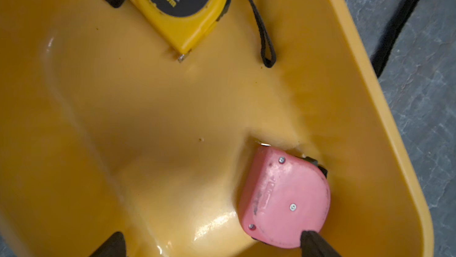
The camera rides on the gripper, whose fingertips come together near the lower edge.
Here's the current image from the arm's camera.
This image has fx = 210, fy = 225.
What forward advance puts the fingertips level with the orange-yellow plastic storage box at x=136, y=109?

7.1 centimetres

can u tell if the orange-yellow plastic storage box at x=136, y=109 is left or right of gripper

left

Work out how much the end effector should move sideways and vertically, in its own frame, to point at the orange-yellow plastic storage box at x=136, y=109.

left: 5.2 centimetres; up: 3.5 centimetres

